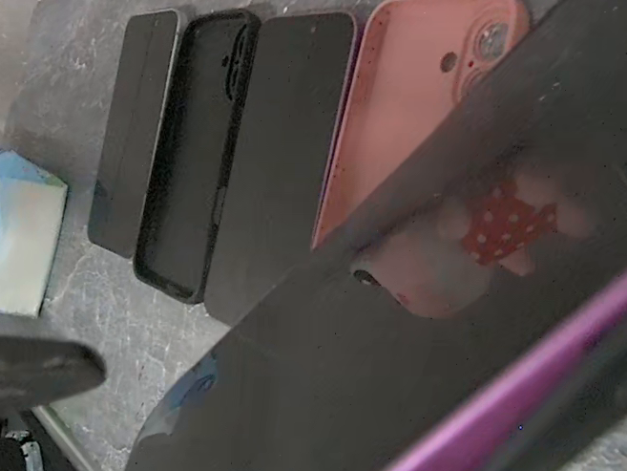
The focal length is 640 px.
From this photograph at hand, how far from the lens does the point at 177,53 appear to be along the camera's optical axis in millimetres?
388

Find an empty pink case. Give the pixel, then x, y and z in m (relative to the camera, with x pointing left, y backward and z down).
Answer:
[414,100], at (-0.041, -0.264, -0.051)

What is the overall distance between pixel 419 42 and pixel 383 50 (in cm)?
1.8

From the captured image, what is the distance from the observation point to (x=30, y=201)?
46.8 centimetres

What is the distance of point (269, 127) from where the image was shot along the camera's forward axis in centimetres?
32.3

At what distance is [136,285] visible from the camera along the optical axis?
1.310 feet

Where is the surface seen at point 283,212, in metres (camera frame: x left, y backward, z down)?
(0.015, -0.308, -0.010)

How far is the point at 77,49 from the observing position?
1.686ft

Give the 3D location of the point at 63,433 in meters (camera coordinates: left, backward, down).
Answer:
(0.173, -0.438, 0.127)

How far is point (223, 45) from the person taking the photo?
1.197 ft

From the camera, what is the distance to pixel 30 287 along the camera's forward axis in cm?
47.9

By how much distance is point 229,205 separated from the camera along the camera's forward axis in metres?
0.34
